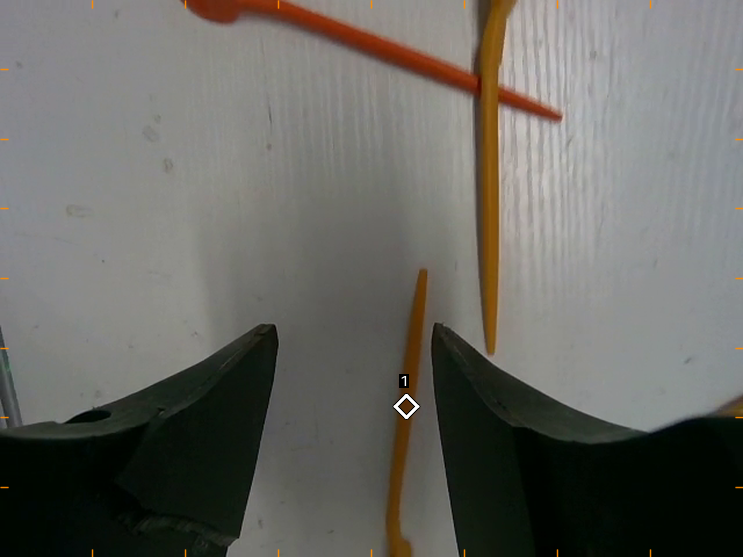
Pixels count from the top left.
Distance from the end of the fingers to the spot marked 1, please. 7.2 centimetres
